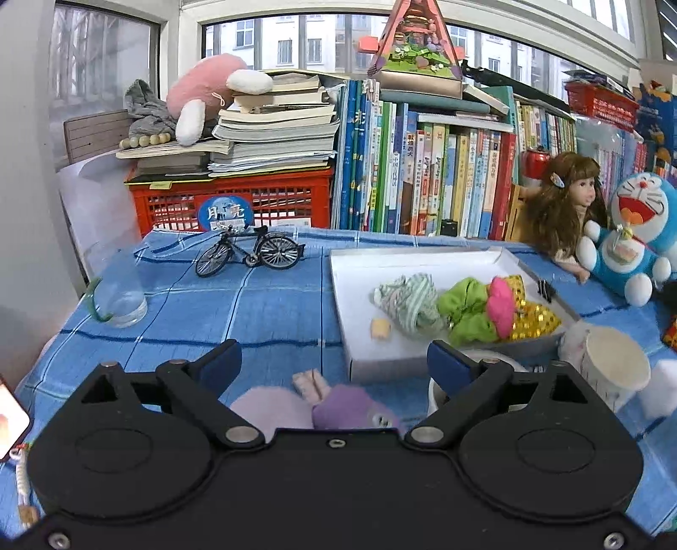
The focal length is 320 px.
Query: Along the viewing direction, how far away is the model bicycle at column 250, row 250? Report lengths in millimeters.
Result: Roughly 517 mm from the viewpoint.
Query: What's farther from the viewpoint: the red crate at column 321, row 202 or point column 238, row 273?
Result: It's the red crate at column 321, row 202.
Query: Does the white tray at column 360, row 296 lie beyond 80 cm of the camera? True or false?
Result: False.
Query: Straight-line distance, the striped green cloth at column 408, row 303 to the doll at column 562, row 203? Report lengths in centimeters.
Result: ~42.0 cm
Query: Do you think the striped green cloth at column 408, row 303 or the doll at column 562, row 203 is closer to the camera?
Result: It's the striped green cloth.
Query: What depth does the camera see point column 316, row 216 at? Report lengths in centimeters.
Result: Approximately 54.2 cm.
